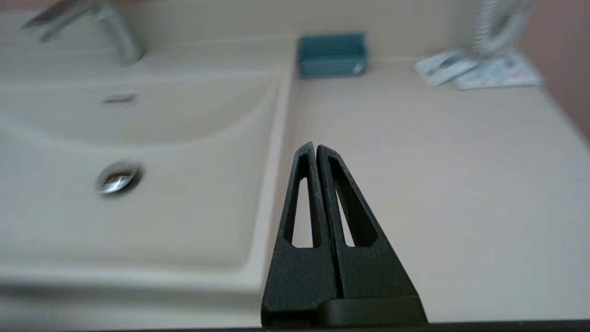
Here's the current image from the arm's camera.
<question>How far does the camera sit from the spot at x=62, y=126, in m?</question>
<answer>0.556 metres</answer>
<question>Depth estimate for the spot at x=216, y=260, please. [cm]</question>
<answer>37.8 centimetres</answer>
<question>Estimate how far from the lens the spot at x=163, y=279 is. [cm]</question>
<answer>26.6 centimetres</answer>
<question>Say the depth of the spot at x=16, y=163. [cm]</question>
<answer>54.7 centimetres</answer>
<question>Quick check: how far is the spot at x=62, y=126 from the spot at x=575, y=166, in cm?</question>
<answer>81.7 centimetres</answer>
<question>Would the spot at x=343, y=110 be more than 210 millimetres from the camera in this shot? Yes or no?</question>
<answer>Yes</answer>
